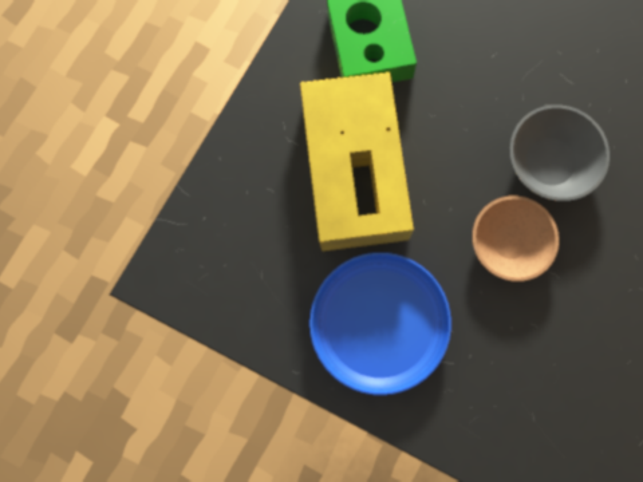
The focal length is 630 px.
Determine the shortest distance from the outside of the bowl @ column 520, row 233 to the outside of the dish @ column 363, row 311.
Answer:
approximately 4.6 centimetres
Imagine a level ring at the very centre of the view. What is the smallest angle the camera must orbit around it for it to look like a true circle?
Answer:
approximately 12 deg
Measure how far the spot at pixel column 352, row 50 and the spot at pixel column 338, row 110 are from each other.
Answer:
approximately 7.4 centimetres
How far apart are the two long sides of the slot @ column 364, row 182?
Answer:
approximately 2.1 centimetres
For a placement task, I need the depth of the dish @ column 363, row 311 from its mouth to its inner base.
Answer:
approximately 1.8 centimetres
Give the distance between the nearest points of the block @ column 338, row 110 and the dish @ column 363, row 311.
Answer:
approximately 1.3 centimetres
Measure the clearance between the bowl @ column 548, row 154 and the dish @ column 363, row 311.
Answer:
approximately 12.8 centimetres
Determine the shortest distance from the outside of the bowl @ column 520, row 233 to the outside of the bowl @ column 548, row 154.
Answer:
approximately 0.8 centimetres
